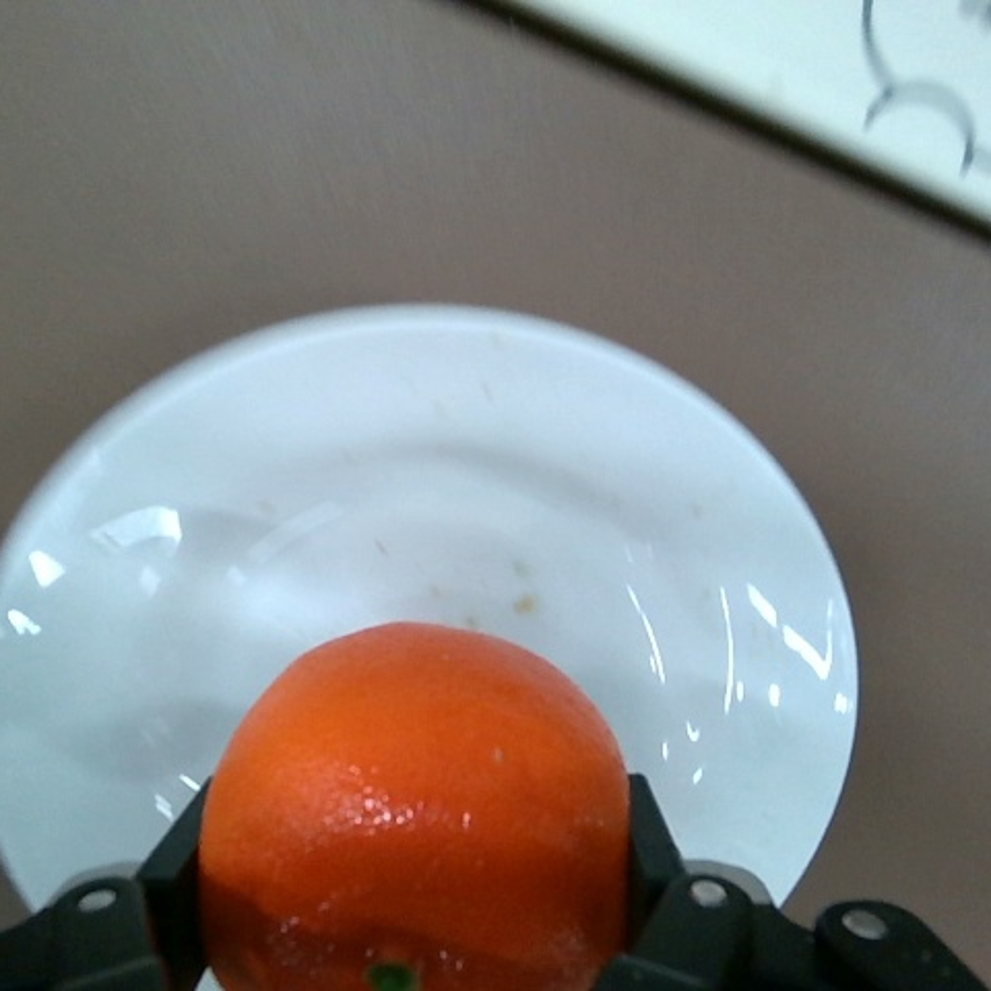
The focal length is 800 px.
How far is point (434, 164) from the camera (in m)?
0.200
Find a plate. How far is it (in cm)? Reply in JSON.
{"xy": [339, 473], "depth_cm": 20.8}
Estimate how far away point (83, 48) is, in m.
0.186
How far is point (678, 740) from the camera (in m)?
0.239
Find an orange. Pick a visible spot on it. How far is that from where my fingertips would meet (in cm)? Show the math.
Where the fingertips would meet: at (427, 807), depth ~ 16.4 cm
Orange: at (413, 826), depth ~ 11.5 cm
Forward = object depth - fingertip depth = 11.5 - 16.4 = -4.9 cm
Right of the fingertips ~ 0.1 cm
Down from the fingertips ~ -1.6 cm
Distance = sqrt(forward**2 + right**2 + down**2) = sqrt((-4.9)**2 + 0.1**2 + (-1.6)**2) = 5.2 cm
